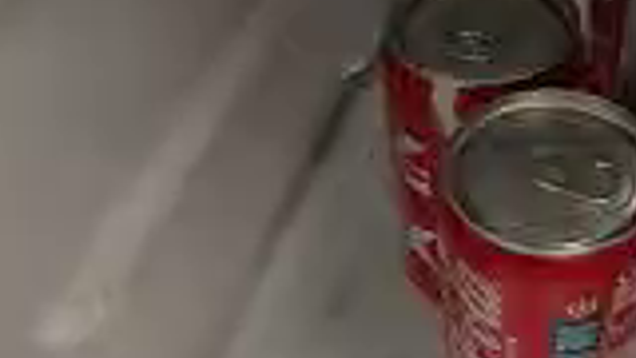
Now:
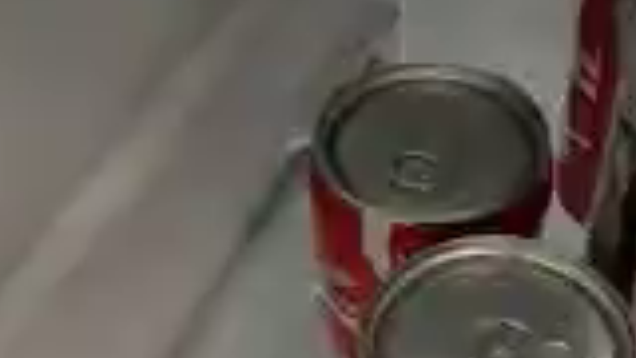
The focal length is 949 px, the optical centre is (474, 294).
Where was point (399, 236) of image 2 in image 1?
[463, 98]
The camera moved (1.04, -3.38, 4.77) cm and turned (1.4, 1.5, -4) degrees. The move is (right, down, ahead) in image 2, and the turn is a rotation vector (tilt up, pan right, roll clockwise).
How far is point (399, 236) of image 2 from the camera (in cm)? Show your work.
Same point in image 1: (463, 98)
Lens distortion: small
Corrected for the turn = (463, 98) rotated by (-1.4, -1.5, 4) degrees = (451, 121)
Shift in y = 121 - 236 = -115 px
Pixels from centre = 121 - 294 = -173 px
Depth = (focal length · move down - pixels from centre · move ahead) / shift = (949 · (-3.38) - (-173) · 4.77) / (-115) = (-3207.62 - (-825.21)) / (-115) = -2382.41 / (-115) = 20.7 cm
